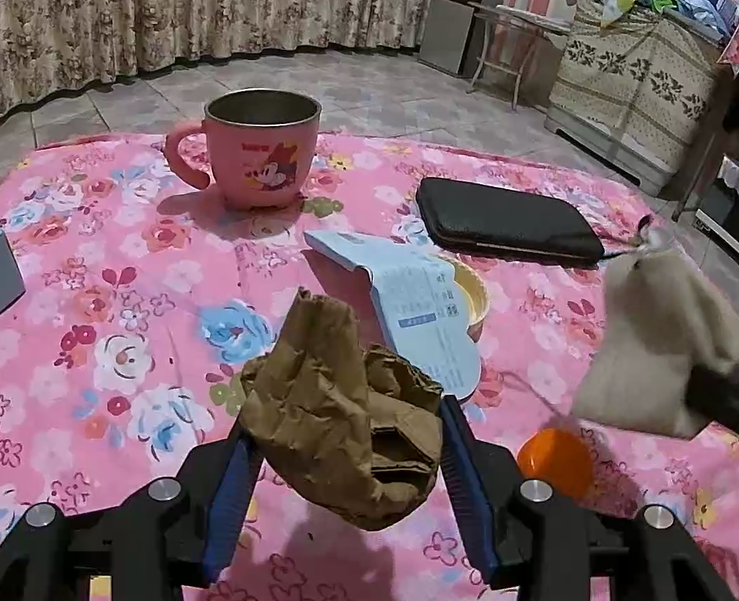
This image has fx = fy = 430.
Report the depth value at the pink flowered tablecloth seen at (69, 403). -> 167 mm
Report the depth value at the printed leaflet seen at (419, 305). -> 217 mm
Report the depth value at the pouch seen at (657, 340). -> 148 mm
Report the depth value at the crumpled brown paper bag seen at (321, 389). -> 89 mm
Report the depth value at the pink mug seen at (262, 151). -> 251 mm
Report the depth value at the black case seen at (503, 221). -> 312 mm
